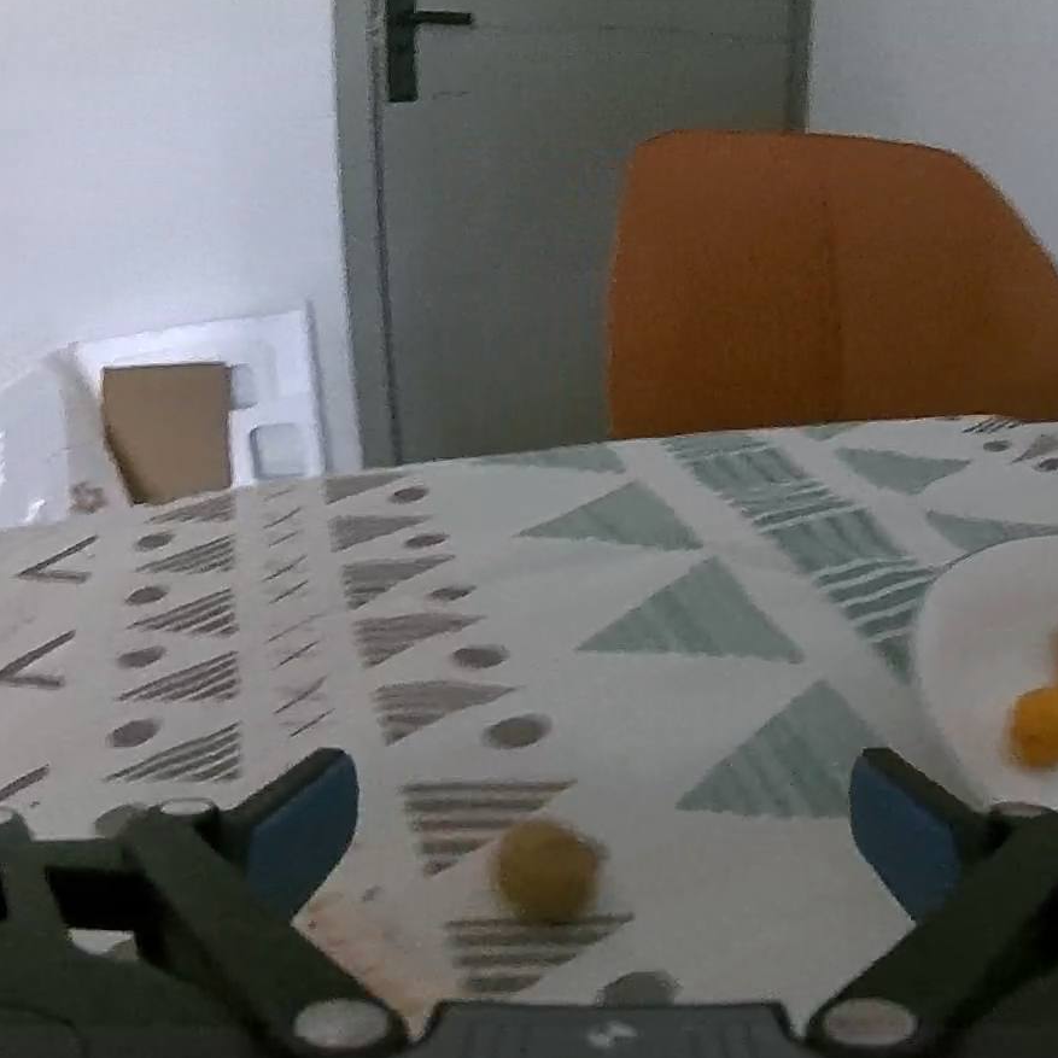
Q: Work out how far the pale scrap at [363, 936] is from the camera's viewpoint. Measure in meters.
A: About 0.208 meters
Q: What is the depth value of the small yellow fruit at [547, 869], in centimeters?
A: About 21.2 centimeters
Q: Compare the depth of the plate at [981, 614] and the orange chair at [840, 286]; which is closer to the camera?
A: The plate
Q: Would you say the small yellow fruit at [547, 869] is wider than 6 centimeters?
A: No
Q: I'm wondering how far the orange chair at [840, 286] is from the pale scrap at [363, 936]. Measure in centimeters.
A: About 68.5 centimeters
